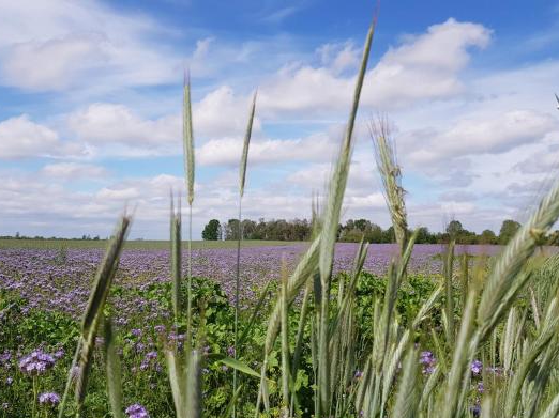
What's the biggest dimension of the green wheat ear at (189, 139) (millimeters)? Around 125 millimeters.
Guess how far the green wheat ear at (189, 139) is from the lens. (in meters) Around 0.89 meters.
